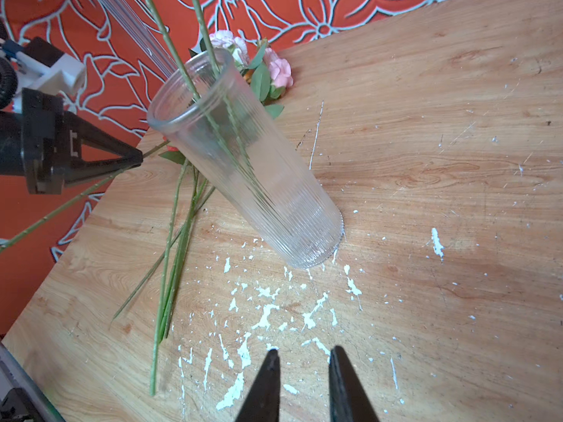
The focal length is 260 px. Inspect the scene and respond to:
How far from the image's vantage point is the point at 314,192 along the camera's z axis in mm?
246

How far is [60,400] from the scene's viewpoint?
38.6 centimetres

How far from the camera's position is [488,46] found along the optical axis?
31.7cm

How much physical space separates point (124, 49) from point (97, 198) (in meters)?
0.382

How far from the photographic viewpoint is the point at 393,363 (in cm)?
20.9

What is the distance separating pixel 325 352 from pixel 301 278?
0.077 metres

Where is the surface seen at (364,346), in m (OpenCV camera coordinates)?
(0.075, 0.114, 0.226)

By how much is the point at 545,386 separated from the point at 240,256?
30.7 cm

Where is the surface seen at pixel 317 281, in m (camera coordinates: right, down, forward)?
(0.040, 0.072, 0.280)

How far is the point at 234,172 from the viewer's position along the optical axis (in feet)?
0.626

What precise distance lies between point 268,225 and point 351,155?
6.76 inches

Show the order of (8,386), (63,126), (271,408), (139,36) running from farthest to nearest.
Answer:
(139,36), (8,386), (63,126), (271,408)

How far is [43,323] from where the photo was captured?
20.04 inches

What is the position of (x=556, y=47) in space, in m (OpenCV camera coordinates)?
(0.316, -0.175, 0.269)

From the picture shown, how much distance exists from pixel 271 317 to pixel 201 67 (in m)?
0.230

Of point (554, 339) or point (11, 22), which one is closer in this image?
point (554, 339)

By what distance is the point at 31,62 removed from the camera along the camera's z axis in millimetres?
287

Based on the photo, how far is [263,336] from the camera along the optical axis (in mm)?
281

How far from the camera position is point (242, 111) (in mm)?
172

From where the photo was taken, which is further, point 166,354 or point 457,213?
point 166,354

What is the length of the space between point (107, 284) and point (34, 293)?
24.2 cm

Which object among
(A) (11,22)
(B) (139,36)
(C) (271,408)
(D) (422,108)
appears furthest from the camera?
(B) (139,36)

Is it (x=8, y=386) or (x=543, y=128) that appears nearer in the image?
(x=543, y=128)
